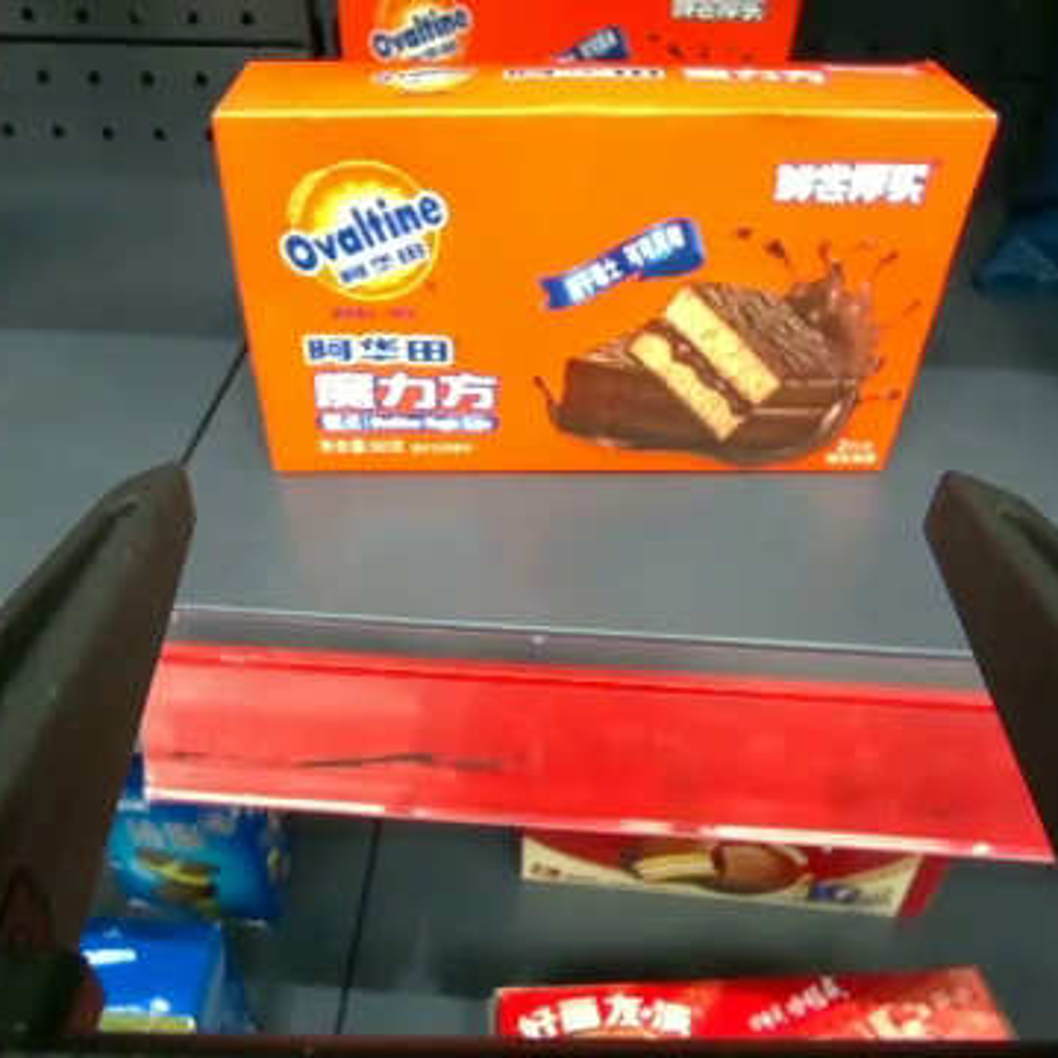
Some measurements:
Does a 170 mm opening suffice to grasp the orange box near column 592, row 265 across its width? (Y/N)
Y.

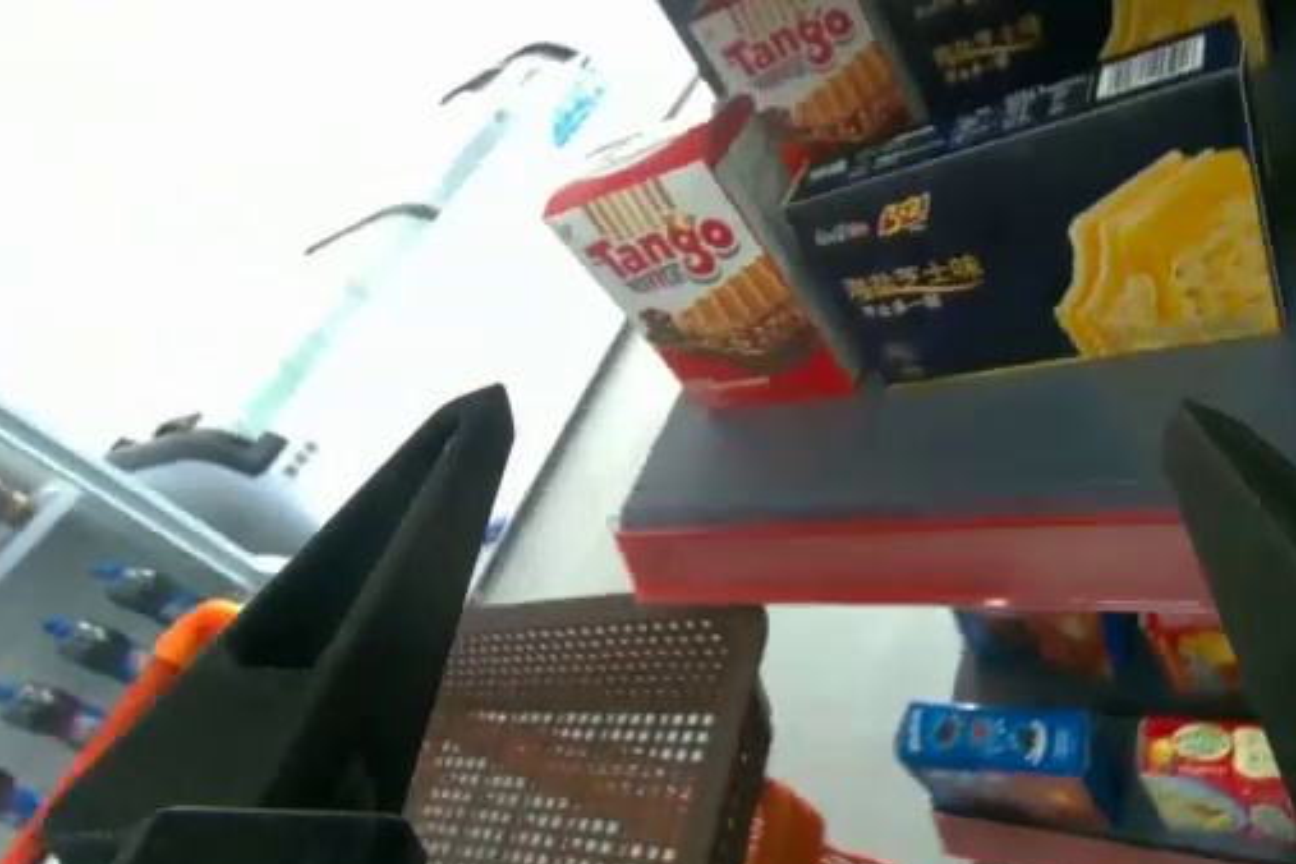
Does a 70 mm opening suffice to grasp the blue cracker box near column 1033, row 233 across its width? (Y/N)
N.

